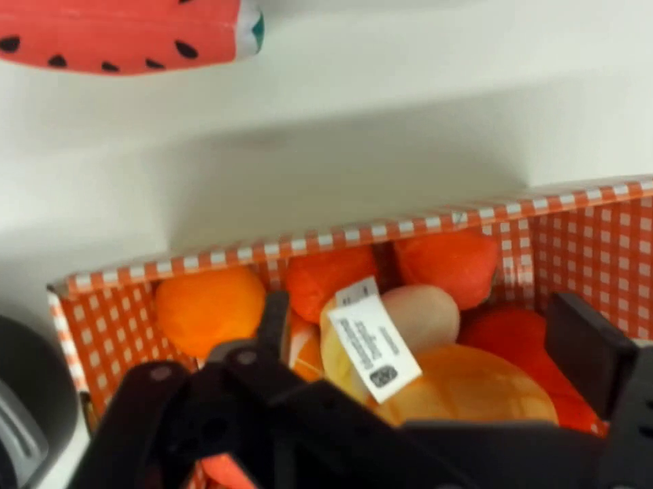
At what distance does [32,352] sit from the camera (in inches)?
11.12

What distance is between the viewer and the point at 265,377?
109 millimetres

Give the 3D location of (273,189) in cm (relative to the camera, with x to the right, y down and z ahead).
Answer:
(-3.1, -3.2, 29.1)

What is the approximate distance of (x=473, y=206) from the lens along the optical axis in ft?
0.72

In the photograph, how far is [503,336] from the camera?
0.846 feet

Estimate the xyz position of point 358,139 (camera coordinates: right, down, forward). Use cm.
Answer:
(1.8, -6.0, 28.6)

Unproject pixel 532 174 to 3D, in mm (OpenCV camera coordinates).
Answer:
(122, -41, 298)

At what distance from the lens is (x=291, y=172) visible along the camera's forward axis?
11.38 inches

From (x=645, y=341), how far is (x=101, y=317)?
0.25 meters

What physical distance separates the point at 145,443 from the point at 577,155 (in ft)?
0.95

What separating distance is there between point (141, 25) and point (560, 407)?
0.26 meters

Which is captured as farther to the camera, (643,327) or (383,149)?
(383,149)

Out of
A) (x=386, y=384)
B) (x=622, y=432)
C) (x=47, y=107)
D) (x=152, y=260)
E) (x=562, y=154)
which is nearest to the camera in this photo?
(x=622, y=432)

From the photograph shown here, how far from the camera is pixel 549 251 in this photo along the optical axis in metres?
0.29

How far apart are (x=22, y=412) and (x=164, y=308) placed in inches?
3.13

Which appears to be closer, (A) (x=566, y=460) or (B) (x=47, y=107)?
(A) (x=566, y=460)

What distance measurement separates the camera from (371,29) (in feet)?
0.89

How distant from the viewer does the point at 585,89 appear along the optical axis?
28.5 cm

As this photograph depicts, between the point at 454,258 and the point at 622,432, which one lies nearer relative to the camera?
the point at 622,432

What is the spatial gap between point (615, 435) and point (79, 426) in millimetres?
330

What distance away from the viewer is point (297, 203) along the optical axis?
294 mm

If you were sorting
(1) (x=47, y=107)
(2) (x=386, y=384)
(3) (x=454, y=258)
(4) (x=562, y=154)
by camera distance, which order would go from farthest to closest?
(4) (x=562, y=154) > (1) (x=47, y=107) > (3) (x=454, y=258) > (2) (x=386, y=384)

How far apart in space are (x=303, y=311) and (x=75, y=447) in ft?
0.65
